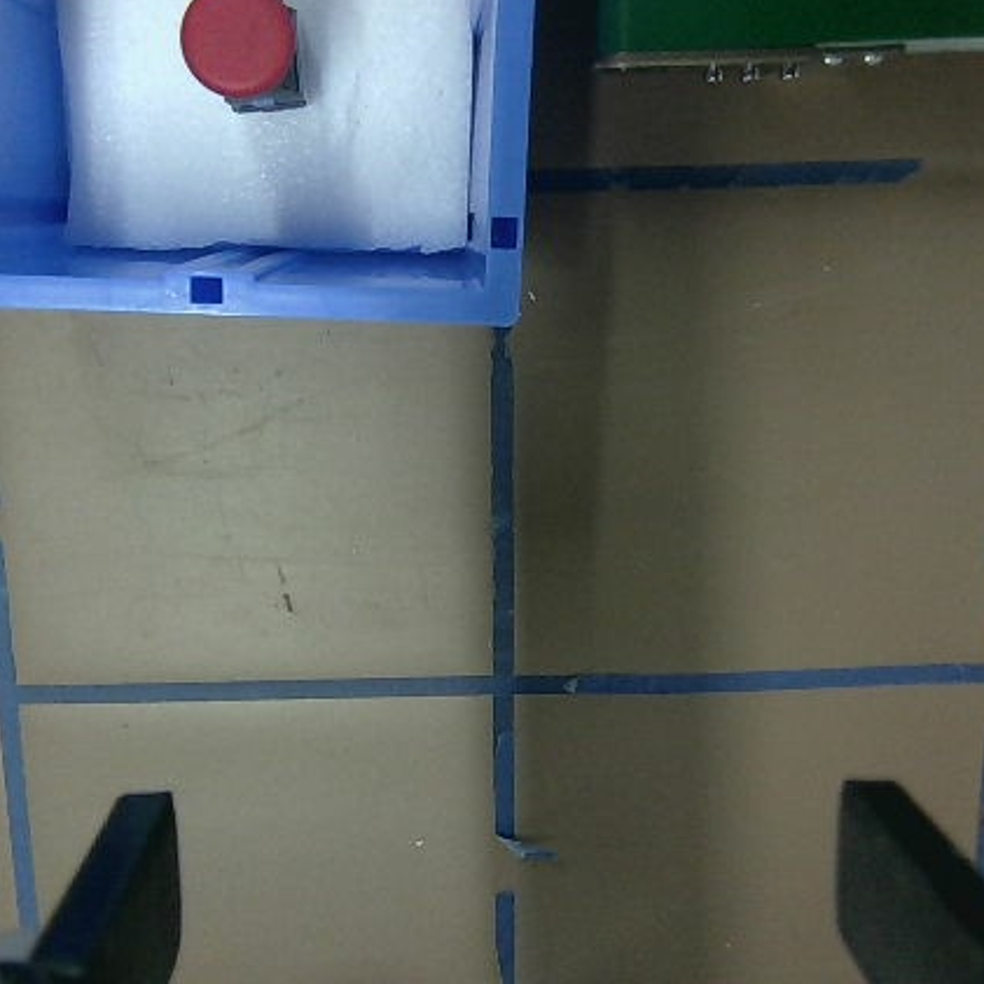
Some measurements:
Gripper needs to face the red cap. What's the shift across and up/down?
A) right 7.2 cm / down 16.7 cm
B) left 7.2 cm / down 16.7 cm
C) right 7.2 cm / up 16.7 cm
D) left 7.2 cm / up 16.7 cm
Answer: D) left 7.2 cm / up 16.7 cm
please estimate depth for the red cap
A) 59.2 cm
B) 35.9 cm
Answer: B) 35.9 cm
